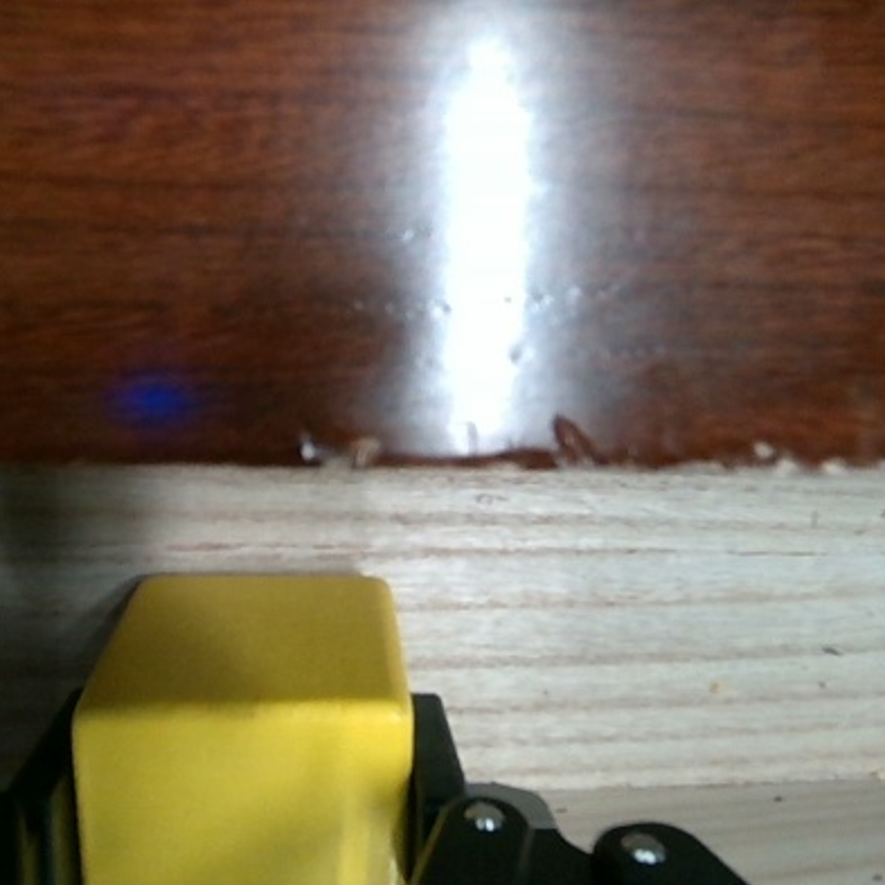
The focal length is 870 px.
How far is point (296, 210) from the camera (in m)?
0.083
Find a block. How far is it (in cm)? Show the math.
Location: (246, 712)
Edge pixels: (75, 769), (410, 769)
Apparent size = 410 − 75 = 335 px
Actual size ≈ 4.8 cm
Distance = focal length × actual size ÷ apparent size = 870 × 4.8 ÷ 335 = 12.5 cm
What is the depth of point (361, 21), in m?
0.082
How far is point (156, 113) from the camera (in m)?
0.081
